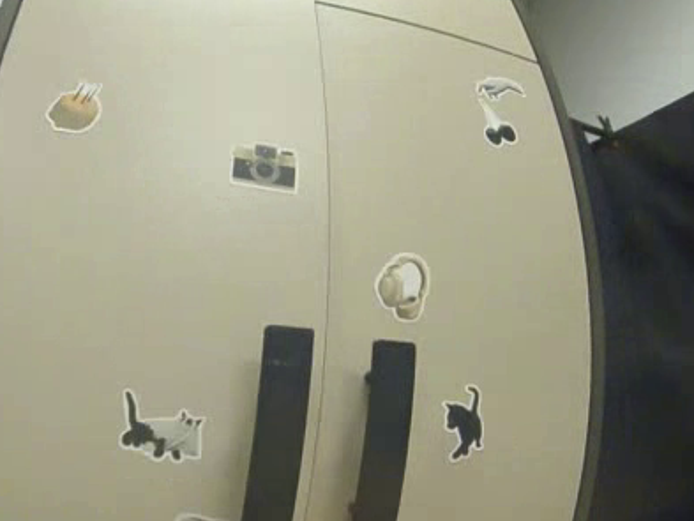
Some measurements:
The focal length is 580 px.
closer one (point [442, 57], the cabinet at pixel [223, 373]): The cabinet at pixel [223, 373]
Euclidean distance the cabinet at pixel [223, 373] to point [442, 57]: 37.4cm
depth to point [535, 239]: 46.3cm
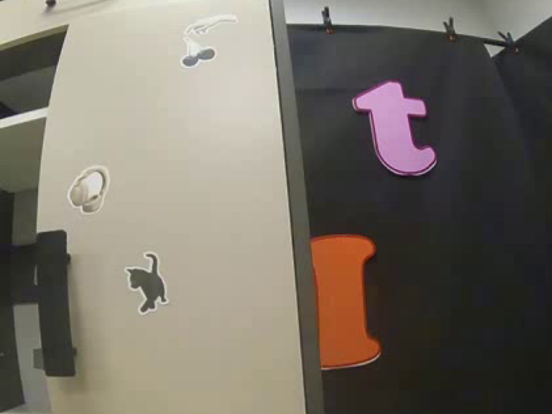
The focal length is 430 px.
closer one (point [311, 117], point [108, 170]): Point [108, 170]
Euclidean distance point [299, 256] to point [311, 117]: 64.5cm
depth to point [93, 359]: 33.1cm
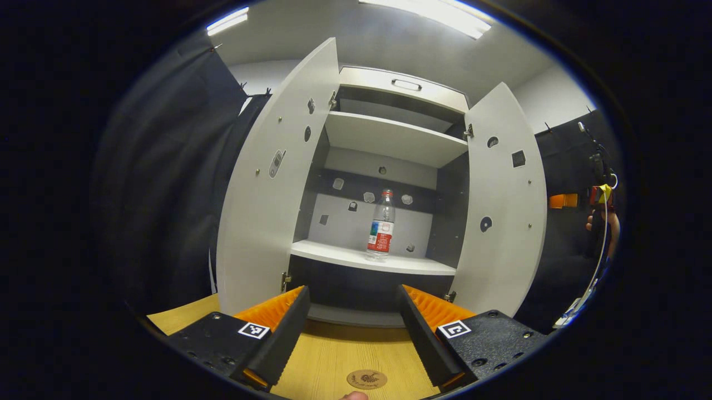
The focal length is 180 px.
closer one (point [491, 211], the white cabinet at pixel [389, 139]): Point [491, 211]
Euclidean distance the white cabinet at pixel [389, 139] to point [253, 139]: 48.7cm
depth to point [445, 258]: 51.9cm
